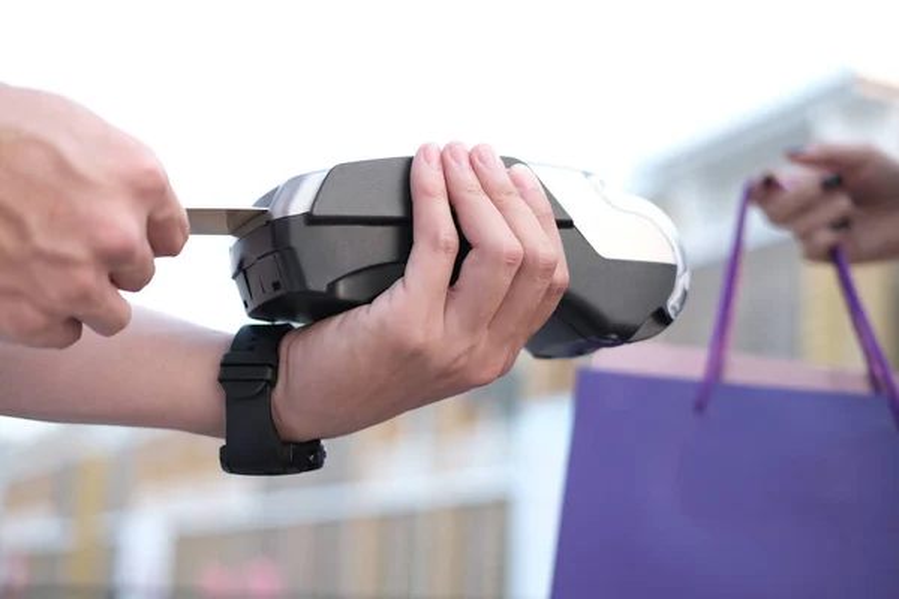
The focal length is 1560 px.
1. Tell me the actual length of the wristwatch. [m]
0.067m
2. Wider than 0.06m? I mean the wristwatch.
no
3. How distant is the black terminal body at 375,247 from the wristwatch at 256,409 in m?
0.093m
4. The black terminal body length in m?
0.188m
